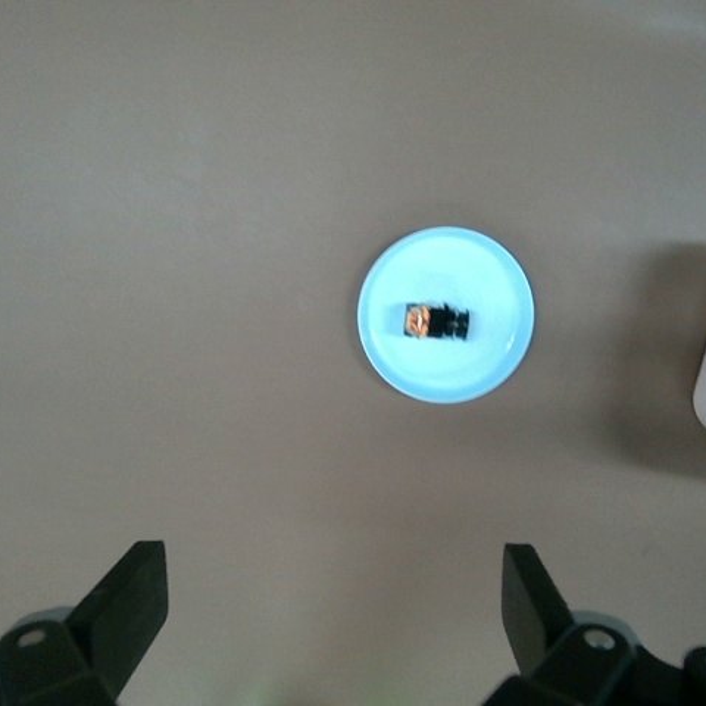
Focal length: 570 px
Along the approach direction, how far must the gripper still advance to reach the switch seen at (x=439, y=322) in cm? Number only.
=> 43.0
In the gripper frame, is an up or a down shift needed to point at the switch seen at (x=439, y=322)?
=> up
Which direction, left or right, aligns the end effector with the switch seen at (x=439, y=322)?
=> right
